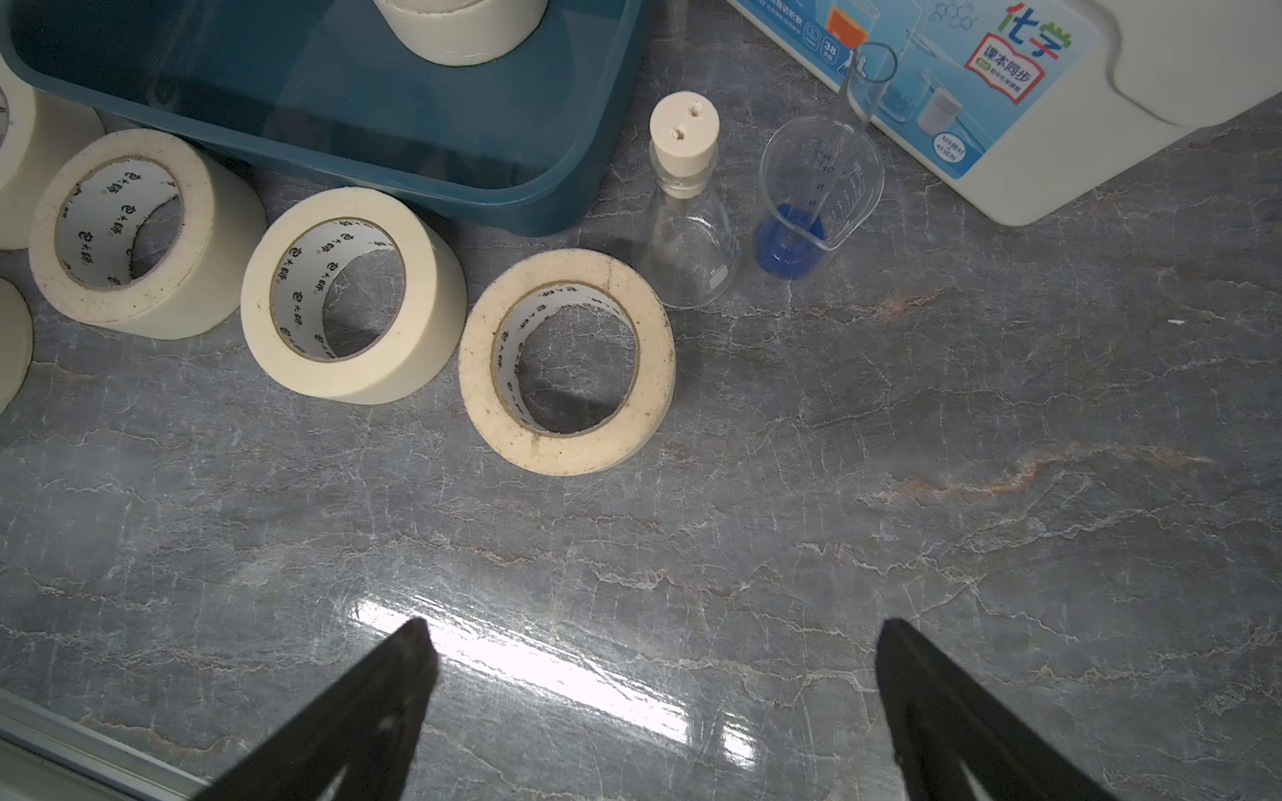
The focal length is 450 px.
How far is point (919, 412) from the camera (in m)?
0.263
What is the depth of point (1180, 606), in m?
0.240
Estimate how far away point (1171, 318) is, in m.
0.263
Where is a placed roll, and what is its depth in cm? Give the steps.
Location: (558, 279)
Edge pixels: (567, 249), (567, 474)
Span in the image = 474 - 249 = 225 px
Physical span: about 11.5 cm
Depth = focal length * physical span / span in the image = 450 * 11.5 / 225 = 23.0 cm
